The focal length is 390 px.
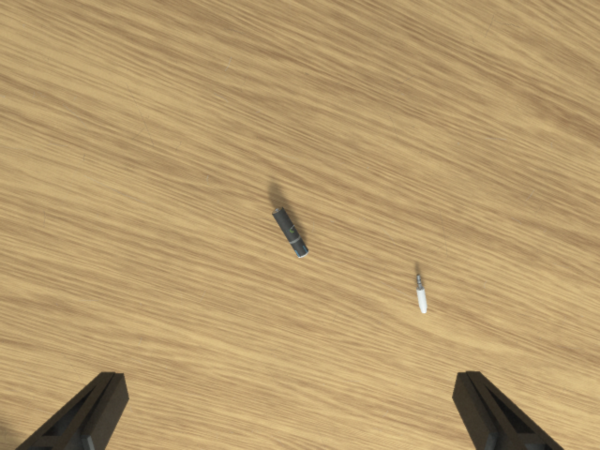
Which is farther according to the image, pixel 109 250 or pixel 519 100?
pixel 109 250

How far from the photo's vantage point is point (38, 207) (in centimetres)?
30.3

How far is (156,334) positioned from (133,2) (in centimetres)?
26.5

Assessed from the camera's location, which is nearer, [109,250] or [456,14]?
[456,14]

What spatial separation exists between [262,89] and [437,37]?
0.412ft

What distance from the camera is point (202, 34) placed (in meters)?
0.26

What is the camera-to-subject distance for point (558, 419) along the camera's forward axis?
40.7 centimetres

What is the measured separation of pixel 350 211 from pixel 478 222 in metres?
0.11

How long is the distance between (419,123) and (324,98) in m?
0.07

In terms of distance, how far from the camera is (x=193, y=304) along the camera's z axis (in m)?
0.34

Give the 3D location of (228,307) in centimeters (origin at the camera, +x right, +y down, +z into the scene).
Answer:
(-6.4, 7.3, 34.2)

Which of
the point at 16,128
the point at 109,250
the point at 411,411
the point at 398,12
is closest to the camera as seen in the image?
the point at 398,12

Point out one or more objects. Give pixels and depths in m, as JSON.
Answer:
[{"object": "battery", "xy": [290, 232], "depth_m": 0.305}, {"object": "plug", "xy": [421, 294], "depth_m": 0.336}]

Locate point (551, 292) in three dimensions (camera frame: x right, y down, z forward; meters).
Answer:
(0.225, 0.060, 0.346)

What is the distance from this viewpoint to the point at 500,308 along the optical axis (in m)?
0.35

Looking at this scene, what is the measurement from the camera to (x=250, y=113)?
0.919 feet

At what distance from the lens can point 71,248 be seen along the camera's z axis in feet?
1.04

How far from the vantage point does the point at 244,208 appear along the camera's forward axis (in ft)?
1.01
